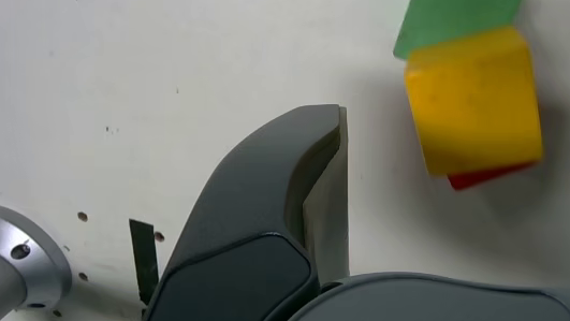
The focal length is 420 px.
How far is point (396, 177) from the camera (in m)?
0.246
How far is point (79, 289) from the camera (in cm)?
36.6
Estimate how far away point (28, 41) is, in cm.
26.3
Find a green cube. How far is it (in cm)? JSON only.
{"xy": [455, 1], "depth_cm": 19.4}
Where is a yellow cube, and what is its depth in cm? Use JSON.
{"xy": [475, 114], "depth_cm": 16.4}
